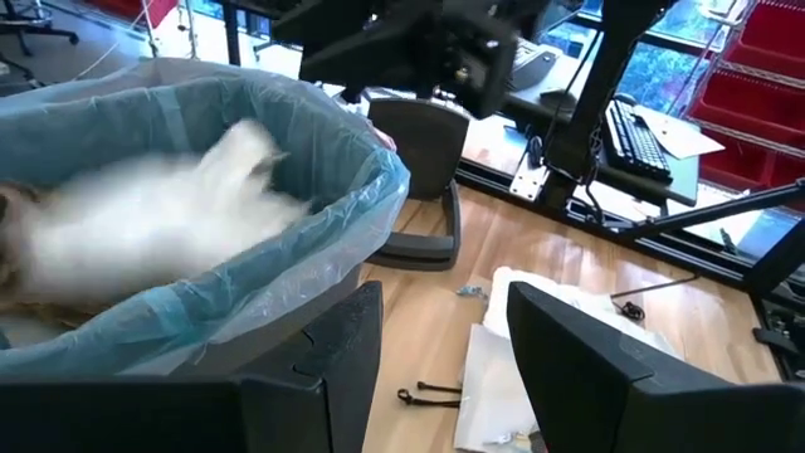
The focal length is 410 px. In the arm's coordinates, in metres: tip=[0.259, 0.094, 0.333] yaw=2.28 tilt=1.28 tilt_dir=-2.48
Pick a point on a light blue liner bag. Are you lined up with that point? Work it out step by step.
Light blue liner bag: pixel (164, 107)
Where the gripper would land, going straight down: below the picture
Error right in the picture ≈ -0.176 m
Error up in the picture ≈ 0.205 m
Picture right, in the arm's axes = (cos(yaw), sin(yaw)) = (cos(2.28), sin(2.28)) = (-0.651, 0.759)
Picture up, in the arm's axes = (-sin(yaw), cos(yaw)) = (-0.759, -0.651)
Move = error right * picture right + error up * picture up = -0.176 * (-0.651, 0.759) + 0.205 * (-0.759, -0.651) = (-0.041, -0.267) m
New position = tip + move = (0.259, 0.094) + (-0.041, -0.267) = (0.218, -0.173) m
Length of the move = sqrt((-0.041)^2 + (-0.267)^2) = 0.270 m
Lined up (within 0.02 m)? 0.270 >= 0.02, so no
